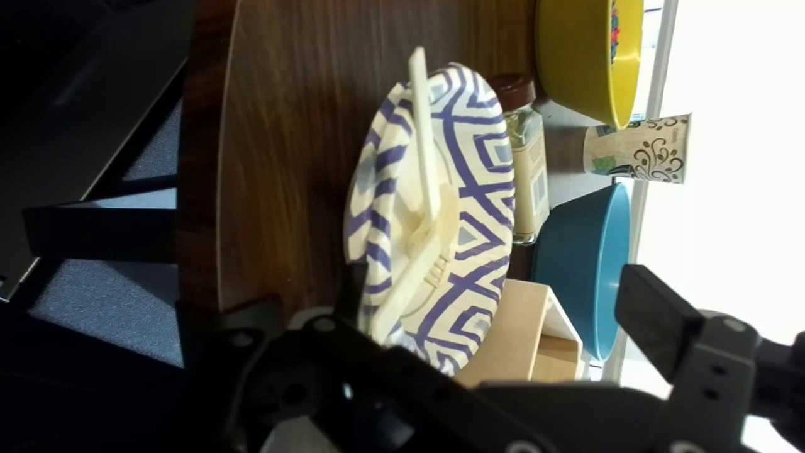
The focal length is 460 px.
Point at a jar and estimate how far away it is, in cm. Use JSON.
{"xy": [512, 85], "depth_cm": 26.6}
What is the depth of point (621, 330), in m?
1.06
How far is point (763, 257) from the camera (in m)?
0.99
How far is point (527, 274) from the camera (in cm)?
43.8
